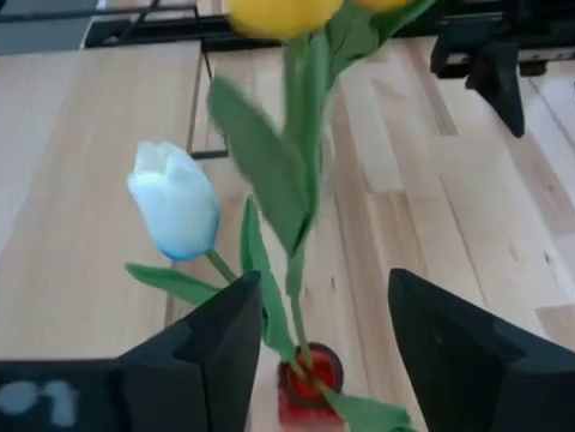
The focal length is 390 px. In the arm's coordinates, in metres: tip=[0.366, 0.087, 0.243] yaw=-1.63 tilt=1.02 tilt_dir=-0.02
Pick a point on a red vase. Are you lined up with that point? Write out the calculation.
Red vase: pixel (306, 412)
Spot straight below the gripper: (327, 387)
Offset right in the image ≈ -0.014 m
Offset up in the image ≈ 0.014 m (measured parallel to the ground, though from here the point appears below the landing spot)
Image right, in the arm's axes = (cos(yaw), sin(yaw)) = (cos(-1.63), sin(-1.63)) = (-0.059, -0.998)
Image up, in the arm's axes = (-sin(yaw), cos(yaw)) = (0.998, -0.059)
Move = offset right * image right + offset up * image up = -0.014 * (-0.059, -0.998) + 0.014 * (0.998, -0.059) = (0.015, 0.013) m
Target = tip + move = (0.366, 0.087) + (0.015, 0.013) = (0.381, 0.100) m
Length of the move = sqrt(0.015^2 + 0.013^2) = 0.01985 m
Lined up (within 0.02 m)? 0.01985 < 0.02, so yes
